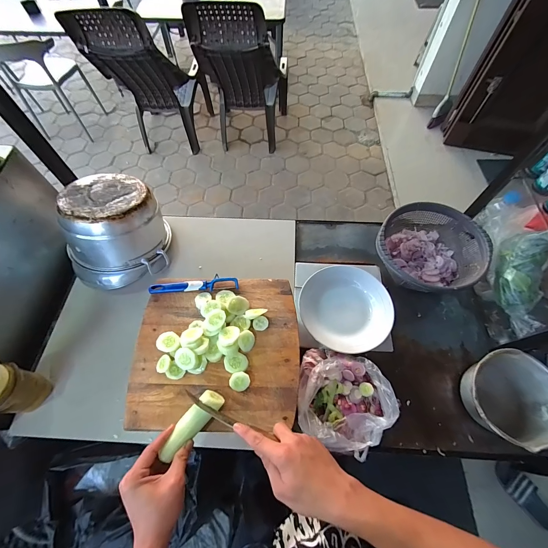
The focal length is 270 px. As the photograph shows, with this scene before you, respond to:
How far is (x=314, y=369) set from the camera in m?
0.573

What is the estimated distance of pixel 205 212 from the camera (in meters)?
2.062

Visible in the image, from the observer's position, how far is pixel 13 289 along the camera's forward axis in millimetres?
637

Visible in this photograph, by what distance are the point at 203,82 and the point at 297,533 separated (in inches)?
113.52

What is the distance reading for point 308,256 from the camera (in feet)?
2.555

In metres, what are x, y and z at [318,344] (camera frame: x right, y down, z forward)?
(0.106, 0.169, 0.651)

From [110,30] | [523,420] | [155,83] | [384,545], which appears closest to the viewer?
[384,545]

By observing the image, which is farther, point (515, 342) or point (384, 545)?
point (515, 342)

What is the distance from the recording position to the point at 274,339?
511 millimetres

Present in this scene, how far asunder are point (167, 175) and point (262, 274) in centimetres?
189.8

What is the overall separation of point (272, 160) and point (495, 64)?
1.764m

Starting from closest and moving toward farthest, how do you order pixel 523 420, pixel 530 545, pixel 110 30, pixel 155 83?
pixel 523 420
pixel 530 545
pixel 110 30
pixel 155 83

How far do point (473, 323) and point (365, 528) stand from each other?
0.551 metres

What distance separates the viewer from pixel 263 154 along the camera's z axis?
7.724 feet

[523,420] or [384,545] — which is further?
[523,420]

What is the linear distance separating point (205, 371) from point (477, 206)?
0.814 metres

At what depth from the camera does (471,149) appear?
2257 millimetres

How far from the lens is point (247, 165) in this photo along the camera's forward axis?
2.303 m

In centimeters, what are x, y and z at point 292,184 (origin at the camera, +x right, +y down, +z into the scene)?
(14.6, -71.1, 216.7)

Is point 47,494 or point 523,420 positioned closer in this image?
point 523,420

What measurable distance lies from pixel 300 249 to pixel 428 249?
0.349 meters

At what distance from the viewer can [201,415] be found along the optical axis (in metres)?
0.418

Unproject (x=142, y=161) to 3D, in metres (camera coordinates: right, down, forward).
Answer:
(-1.149, -0.982, 2.372)
